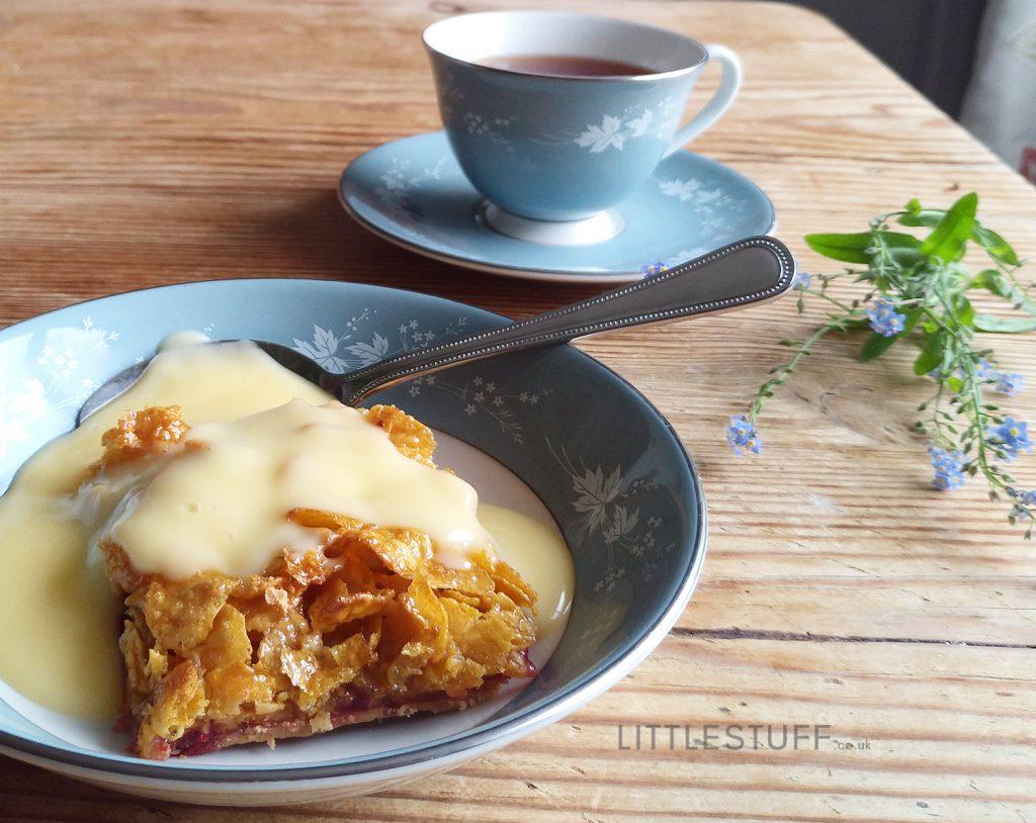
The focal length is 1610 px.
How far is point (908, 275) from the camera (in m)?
0.469
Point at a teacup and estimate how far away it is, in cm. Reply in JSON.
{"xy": [567, 114], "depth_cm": 48.6}
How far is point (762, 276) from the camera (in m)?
0.421
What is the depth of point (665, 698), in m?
0.354
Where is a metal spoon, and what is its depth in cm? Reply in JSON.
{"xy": [559, 326], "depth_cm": 41.6}
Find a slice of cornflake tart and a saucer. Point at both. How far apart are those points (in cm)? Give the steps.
Slice of cornflake tart: pixel (296, 574), depth ≈ 34.3 cm
Saucer: pixel (463, 234), depth ≈ 50.6 cm
Difference across the image ≈ 9.6 cm
Depth difference = 50.6 - 34.3 = 16.3 cm
Total distance = sqrt(difference across the image^2 + depth difference^2) = sqrt(9.6^2 + 16.3^2) = 18.9 cm
